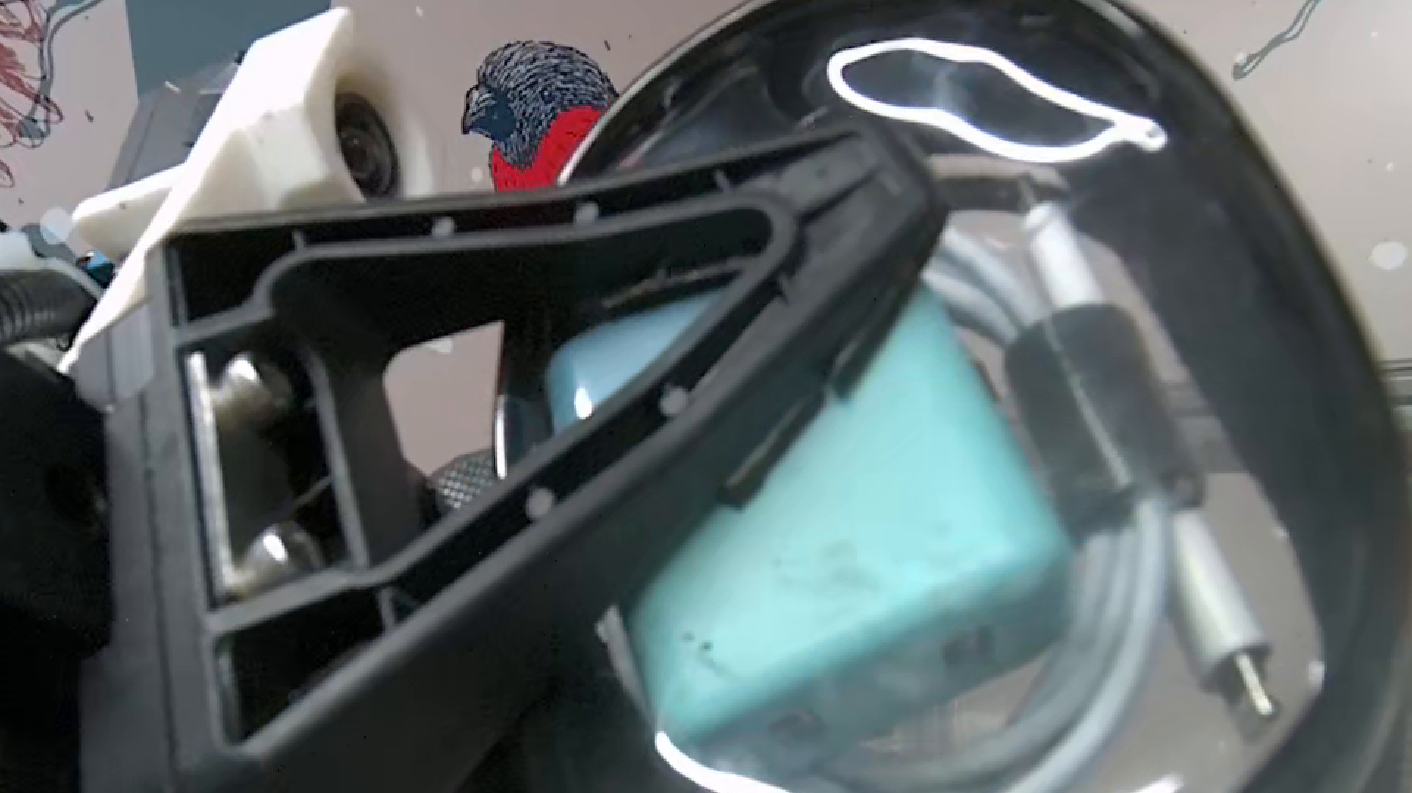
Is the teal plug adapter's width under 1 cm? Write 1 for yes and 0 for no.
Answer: 0
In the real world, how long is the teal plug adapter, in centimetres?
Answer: 3.9 cm or so.
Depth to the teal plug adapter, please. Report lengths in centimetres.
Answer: Depth: 8.7 cm.
